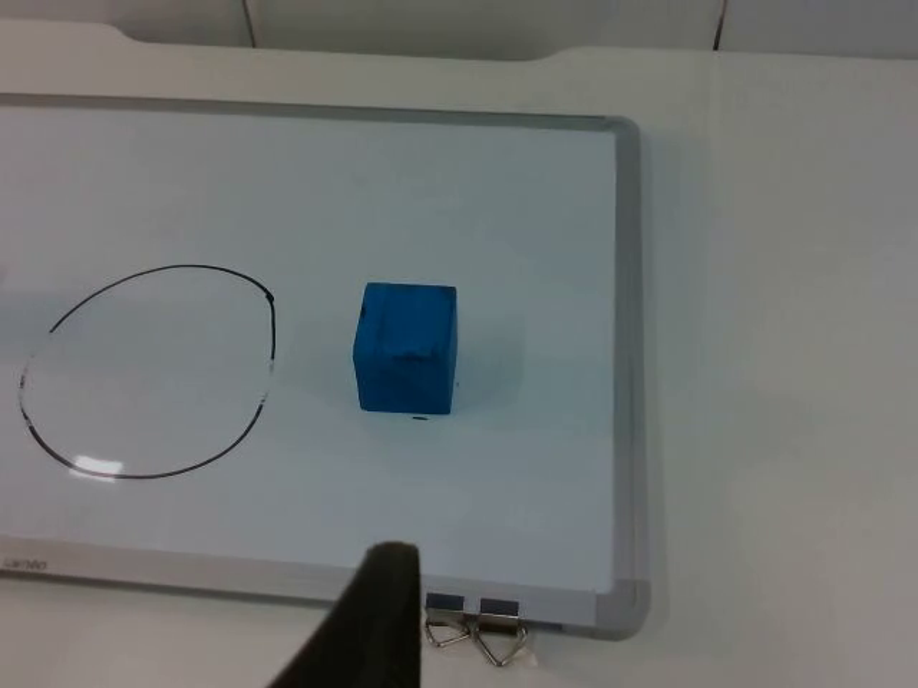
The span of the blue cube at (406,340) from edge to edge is 2.0 in.
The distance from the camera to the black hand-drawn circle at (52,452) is 18.6 in.
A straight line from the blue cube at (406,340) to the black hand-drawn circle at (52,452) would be 7.9 in long.
